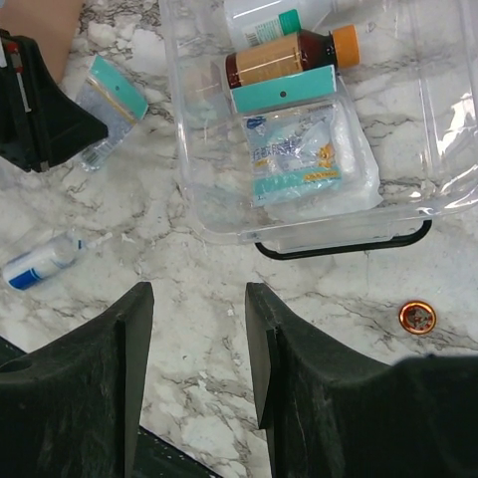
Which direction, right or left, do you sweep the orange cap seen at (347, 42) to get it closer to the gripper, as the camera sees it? left
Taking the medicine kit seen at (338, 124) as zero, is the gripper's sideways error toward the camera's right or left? left
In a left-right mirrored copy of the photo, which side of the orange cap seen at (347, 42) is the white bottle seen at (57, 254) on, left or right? right
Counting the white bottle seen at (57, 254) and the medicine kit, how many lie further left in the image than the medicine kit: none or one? one
